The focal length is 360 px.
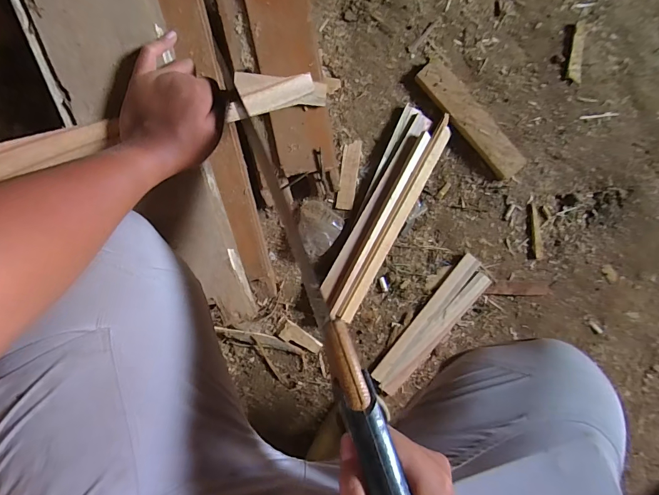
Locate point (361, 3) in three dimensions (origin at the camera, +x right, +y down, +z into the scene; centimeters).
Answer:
(5.6, -42.5, 62.3)

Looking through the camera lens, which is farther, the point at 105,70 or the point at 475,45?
the point at 475,45

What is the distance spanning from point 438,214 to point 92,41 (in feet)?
1.855

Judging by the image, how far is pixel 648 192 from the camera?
69.5 cm

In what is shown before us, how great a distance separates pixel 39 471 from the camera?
26.9 cm

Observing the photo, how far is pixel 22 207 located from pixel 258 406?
0.546m

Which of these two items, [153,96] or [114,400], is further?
[153,96]

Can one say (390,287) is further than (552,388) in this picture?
Yes

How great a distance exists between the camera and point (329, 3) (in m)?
0.616

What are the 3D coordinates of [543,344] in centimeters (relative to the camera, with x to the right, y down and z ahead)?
(25.4, 11.5, 42.4)

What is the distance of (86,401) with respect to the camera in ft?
0.933

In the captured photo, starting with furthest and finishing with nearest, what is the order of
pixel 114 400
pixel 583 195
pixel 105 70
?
pixel 583 195, pixel 105 70, pixel 114 400

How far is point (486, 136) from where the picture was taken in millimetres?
644

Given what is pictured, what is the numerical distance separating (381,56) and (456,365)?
0.527 m

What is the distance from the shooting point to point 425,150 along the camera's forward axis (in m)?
0.636

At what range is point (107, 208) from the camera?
29.9cm

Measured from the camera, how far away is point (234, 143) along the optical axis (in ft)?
1.722

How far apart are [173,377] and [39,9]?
1.269 ft

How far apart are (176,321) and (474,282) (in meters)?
0.531

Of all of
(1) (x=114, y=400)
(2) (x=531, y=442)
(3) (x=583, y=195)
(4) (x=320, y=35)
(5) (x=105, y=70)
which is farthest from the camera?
(3) (x=583, y=195)

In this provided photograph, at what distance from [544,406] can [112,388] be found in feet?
1.326

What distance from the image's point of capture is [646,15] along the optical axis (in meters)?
0.677

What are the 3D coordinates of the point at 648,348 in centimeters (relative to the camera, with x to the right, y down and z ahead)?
(65.8, 20.7, 73.7)
